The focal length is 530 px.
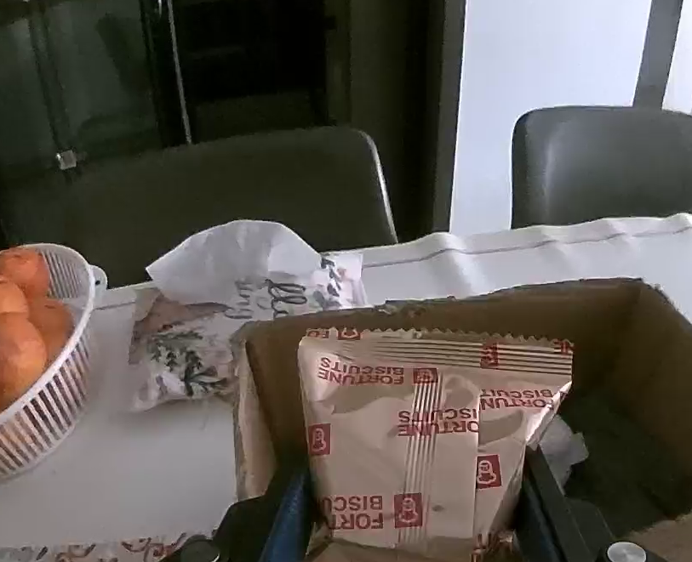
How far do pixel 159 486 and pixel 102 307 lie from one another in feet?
0.773

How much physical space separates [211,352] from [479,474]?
1.039 feet

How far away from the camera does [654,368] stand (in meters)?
0.265

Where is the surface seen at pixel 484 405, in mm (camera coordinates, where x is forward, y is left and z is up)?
(109, -30, -27)

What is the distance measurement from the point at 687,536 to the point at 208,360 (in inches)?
13.14

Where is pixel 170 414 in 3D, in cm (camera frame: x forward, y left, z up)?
(39.8, 14.4, -10.5)

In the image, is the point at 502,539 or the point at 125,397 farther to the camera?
the point at 125,397

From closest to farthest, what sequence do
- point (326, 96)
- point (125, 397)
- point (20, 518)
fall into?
1. point (20, 518)
2. point (125, 397)
3. point (326, 96)

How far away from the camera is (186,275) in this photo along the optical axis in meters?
0.396

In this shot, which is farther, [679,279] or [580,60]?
[580,60]

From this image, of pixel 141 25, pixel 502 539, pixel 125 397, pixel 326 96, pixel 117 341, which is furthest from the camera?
pixel 326 96

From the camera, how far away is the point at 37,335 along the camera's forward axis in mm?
348

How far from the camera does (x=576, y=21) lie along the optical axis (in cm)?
122.2

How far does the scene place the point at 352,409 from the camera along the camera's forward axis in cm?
10.8

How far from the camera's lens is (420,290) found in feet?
1.659

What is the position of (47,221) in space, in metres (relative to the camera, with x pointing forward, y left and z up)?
(1.430, 0.932, 0.199)

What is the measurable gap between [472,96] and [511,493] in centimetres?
137.9

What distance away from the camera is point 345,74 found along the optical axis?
1477 millimetres

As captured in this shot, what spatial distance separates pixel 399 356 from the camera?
0.402ft

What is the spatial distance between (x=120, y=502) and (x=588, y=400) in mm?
338

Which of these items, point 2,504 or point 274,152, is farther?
point 274,152

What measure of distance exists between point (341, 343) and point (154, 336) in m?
0.314

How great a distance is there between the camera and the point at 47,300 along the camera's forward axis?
44.4 centimetres
